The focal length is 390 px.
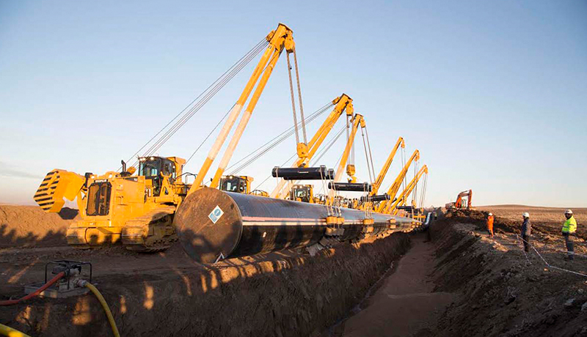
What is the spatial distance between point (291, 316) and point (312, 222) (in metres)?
3.36

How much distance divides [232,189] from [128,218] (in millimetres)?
7658

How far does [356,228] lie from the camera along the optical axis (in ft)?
53.2

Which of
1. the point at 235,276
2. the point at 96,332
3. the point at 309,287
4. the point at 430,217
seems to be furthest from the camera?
the point at 430,217

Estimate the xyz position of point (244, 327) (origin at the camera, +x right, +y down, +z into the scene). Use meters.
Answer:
(-1.31, 4.29, 10.39)

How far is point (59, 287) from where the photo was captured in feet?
24.1

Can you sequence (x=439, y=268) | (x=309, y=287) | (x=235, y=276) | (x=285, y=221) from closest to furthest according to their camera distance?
(x=285, y=221)
(x=235, y=276)
(x=309, y=287)
(x=439, y=268)

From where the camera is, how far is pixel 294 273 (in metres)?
14.0

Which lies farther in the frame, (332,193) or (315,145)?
(315,145)

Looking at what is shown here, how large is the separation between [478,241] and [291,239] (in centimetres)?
1425

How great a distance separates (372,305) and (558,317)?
975 centimetres

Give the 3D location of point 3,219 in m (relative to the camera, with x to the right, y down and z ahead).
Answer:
(-19.04, 3.35, 25.34)

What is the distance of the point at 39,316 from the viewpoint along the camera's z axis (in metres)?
6.70

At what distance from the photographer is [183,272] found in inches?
468

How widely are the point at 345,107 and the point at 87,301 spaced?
2159 centimetres

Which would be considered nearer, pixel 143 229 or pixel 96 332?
pixel 96 332

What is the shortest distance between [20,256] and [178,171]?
762cm

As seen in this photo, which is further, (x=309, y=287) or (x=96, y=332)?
(x=309, y=287)

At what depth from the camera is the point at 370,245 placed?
2634 cm

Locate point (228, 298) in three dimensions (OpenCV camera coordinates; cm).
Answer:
(-179, 360, 1067)

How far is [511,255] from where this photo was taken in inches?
539

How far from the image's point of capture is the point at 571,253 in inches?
472

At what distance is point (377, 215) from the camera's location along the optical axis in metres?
26.0
